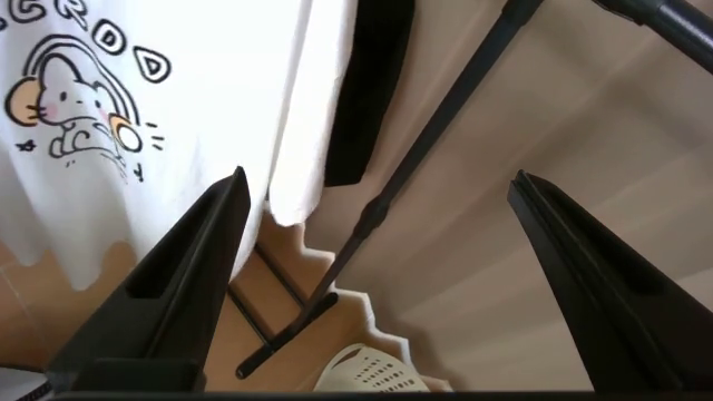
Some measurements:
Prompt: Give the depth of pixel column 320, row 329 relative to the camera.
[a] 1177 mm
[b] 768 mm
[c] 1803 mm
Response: [a] 1177 mm

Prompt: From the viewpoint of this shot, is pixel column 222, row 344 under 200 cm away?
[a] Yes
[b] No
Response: [a] Yes

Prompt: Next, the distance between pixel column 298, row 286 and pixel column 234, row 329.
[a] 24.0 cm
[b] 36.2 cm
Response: [a] 24.0 cm

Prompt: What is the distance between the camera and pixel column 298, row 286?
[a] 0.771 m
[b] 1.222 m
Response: [b] 1.222 m

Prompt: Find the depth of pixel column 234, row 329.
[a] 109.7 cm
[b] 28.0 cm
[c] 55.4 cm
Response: [a] 109.7 cm

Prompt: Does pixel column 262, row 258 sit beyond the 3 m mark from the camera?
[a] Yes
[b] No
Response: [b] No

